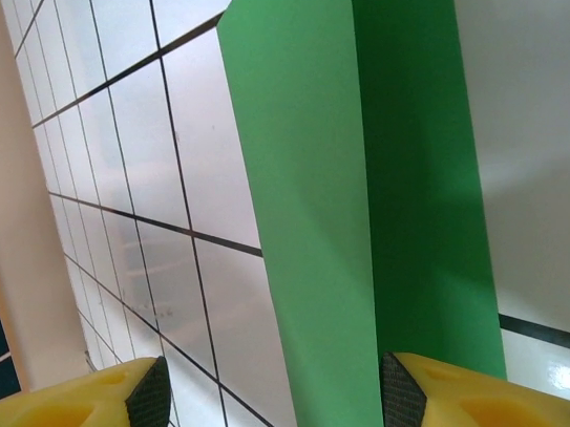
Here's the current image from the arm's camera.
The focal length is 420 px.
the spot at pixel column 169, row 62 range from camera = 8 inches.
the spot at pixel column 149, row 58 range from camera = 9 inches.
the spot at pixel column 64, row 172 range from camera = 20 inches.
